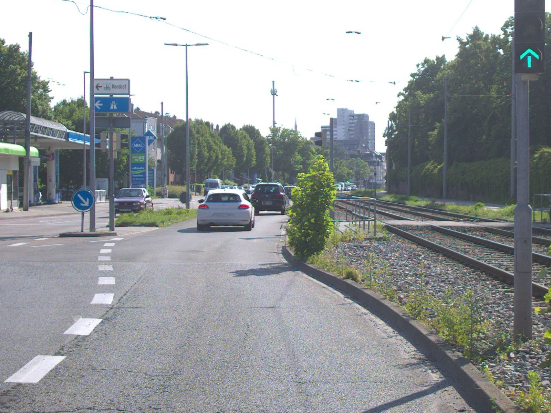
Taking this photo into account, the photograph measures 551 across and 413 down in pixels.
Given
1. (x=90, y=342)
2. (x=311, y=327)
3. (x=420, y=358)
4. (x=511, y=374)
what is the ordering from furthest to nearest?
1. (x=311, y=327)
2. (x=90, y=342)
3. (x=420, y=358)
4. (x=511, y=374)

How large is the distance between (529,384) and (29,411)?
11.9 ft

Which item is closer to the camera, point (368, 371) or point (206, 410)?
point (206, 410)

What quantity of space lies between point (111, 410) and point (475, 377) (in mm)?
2765

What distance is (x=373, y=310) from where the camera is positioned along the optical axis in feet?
47.2

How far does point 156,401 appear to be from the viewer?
845 cm

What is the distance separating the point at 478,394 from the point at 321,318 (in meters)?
5.29

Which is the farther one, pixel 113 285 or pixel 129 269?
pixel 129 269

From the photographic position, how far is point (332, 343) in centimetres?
1152

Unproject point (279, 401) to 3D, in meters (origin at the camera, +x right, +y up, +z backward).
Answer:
(0.03, -1.39, -8.47)

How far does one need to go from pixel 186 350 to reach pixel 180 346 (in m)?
0.50

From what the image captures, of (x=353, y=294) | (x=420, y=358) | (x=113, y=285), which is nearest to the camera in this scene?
(x=420, y=358)

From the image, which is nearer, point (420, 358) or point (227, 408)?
point (227, 408)

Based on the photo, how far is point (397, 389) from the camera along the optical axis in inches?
357

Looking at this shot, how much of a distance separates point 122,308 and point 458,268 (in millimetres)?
8847

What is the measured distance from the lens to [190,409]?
822cm

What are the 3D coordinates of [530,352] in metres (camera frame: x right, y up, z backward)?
(2.17, -1.24, -10.01)

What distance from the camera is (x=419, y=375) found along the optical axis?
9646mm

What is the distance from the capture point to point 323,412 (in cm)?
815

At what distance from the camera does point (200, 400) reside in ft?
27.8

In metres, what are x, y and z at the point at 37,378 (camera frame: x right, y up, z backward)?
(-1.88, -1.35, -9.32)

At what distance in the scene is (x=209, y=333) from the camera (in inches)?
480

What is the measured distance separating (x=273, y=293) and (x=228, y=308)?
1.99 metres
